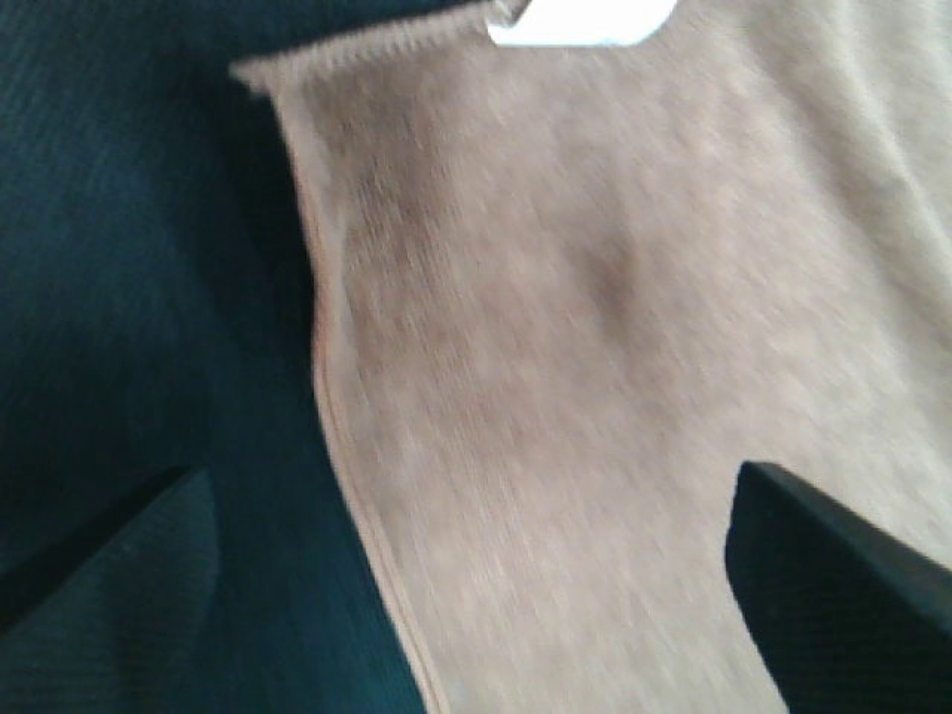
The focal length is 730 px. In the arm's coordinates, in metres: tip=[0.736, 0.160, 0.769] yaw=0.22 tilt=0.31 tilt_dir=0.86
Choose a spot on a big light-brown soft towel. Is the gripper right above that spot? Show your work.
Big light-brown soft towel: pixel (619, 274)
Going straight down, the gripper lands at: (426, 444)
Error right in the picture ≈ 0.044 m
Error up in the picture ≈ 0.035 m
Picture right, in the arm's axes = (cos(yaw), sin(yaw)) = (cos(0.22), sin(0.22)) = (0.976, 0.218)
Picture up, in the arm's axes = (-sin(yaw), cos(yaw)) = (-0.218, 0.976)
Move = error right * picture right + error up * picture up = 0.044 * (0.976, 0.218) + 0.035 * (-0.218, 0.976) = (0.035, 0.044) m
New position = tip + move = (0.736, 0.160) + (0.035, 0.044) = (0.771, 0.204) m
Distance to move = sqrt(0.035^2 + 0.044^2) = 0.056 m
Lined up (within 0.02 m)? 0.056 >= 0.02, so no
